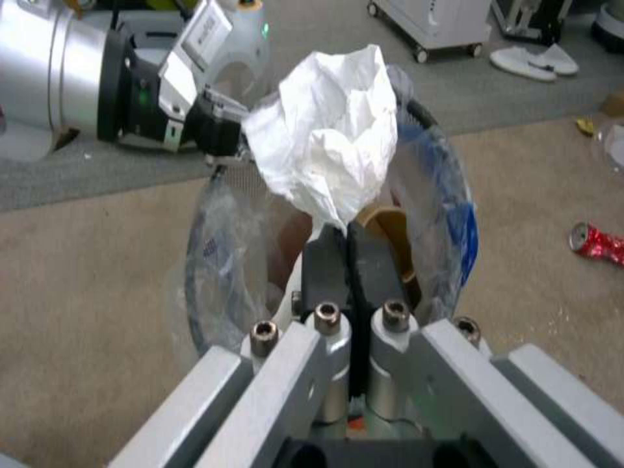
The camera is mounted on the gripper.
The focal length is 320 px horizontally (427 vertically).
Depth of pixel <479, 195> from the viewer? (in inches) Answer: 34.7
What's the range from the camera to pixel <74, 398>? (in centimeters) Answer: 53.5
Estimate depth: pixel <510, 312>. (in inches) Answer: 26.2
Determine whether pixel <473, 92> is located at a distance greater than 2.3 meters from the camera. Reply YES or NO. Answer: NO
